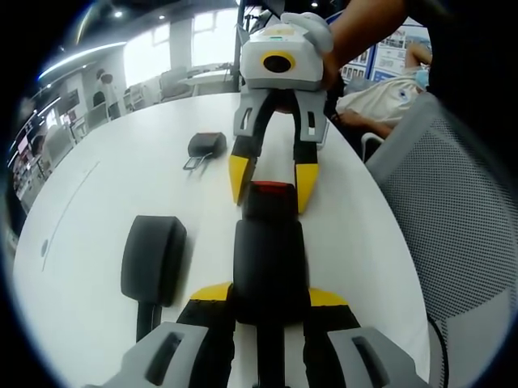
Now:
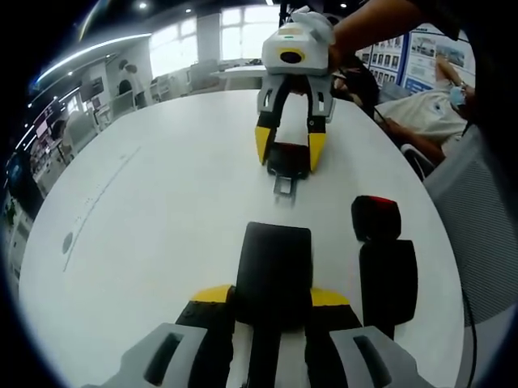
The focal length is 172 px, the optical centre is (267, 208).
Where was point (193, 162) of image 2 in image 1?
[132, 165]
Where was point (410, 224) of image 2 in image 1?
[332, 199]
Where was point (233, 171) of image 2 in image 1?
[157, 168]
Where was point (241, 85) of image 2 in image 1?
[209, 90]
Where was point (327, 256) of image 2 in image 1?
[211, 231]
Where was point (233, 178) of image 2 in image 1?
[155, 173]
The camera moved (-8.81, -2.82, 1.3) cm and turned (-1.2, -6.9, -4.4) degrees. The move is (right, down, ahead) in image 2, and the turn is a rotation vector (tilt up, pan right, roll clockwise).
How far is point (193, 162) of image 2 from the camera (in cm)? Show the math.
In image 1: (132, 165)
Lens distortion: too large to triangulate
Estimated depth ≈ 23.3 cm
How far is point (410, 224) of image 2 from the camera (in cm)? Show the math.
In image 1: (332, 199)
Lens distortion: too large to triangulate
Estimated depth ≈ 16.5 cm
